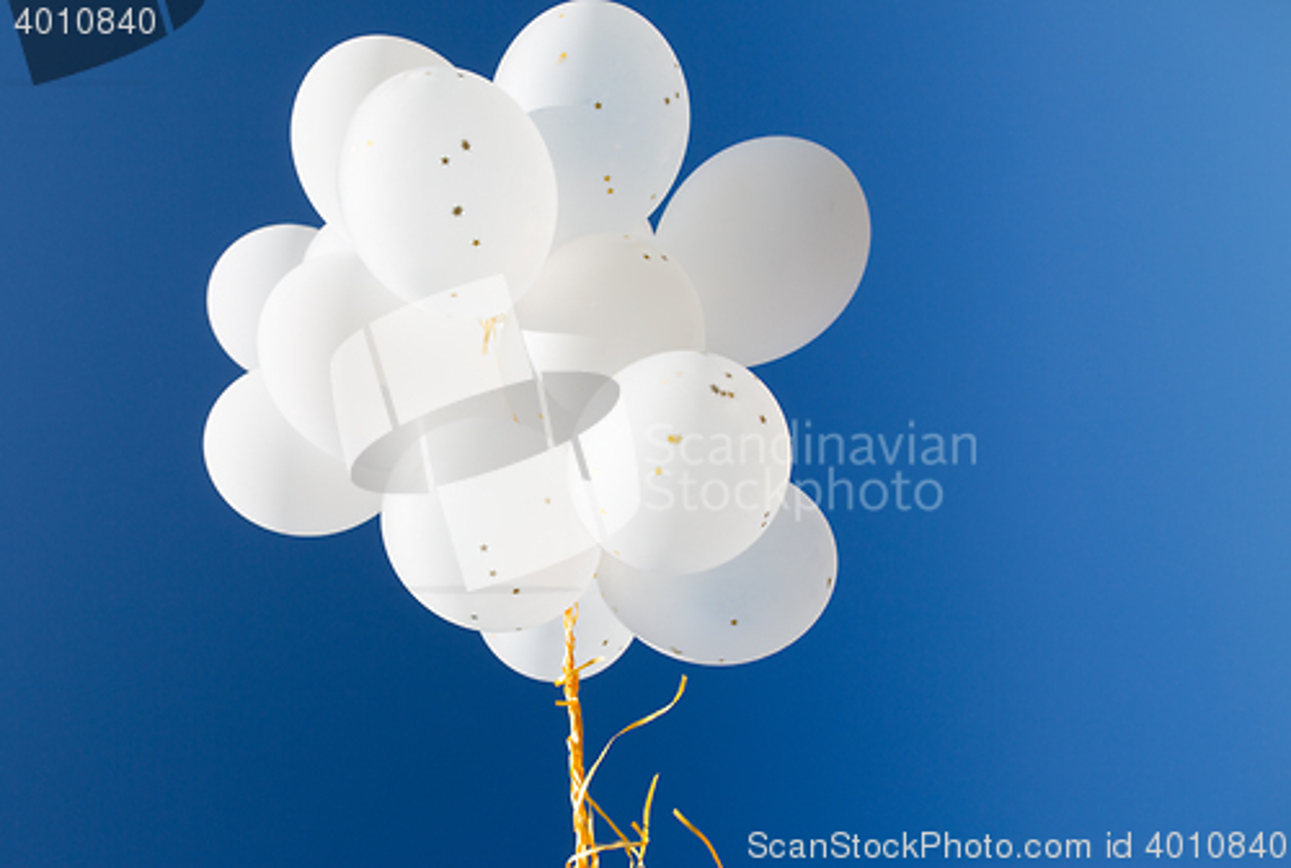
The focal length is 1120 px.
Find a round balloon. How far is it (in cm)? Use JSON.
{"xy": [447, 189], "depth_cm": 130.8}
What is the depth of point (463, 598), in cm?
143.7
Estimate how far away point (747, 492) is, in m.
1.331
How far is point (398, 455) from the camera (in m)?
1.462
